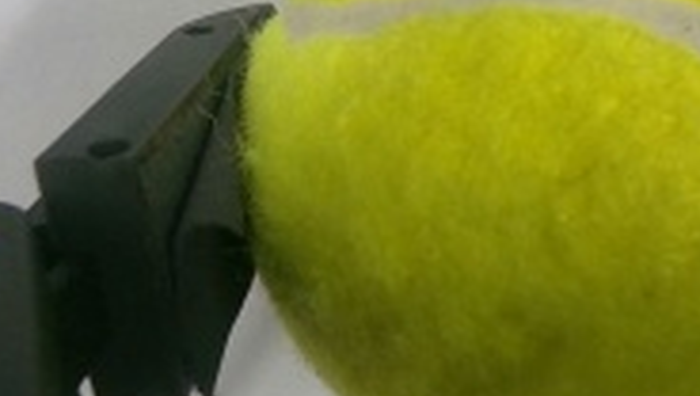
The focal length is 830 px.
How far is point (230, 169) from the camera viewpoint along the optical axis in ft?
0.266

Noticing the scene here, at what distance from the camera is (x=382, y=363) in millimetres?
62

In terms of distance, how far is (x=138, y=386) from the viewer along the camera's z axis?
0.079 meters

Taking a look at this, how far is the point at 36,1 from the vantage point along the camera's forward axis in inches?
5.78

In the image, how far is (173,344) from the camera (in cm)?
7.6

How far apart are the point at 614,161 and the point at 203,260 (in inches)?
1.62

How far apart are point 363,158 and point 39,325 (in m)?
0.025

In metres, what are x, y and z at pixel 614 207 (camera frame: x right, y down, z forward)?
(0.017, 0.001, 0.051)

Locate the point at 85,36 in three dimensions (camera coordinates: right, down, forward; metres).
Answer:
(-0.044, -0.028, 0.149)

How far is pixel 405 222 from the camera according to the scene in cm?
5.7

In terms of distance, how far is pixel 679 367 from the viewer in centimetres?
5.5

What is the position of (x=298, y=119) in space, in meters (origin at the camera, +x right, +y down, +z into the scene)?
(-0.004, -0.006, 0.063)

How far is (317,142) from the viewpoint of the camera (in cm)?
6.1

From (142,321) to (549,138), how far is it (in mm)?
40

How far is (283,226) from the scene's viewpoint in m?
0.067

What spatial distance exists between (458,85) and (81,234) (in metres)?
0.035

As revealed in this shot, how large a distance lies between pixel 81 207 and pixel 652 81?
46 mm

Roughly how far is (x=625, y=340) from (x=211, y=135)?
0.149 ft
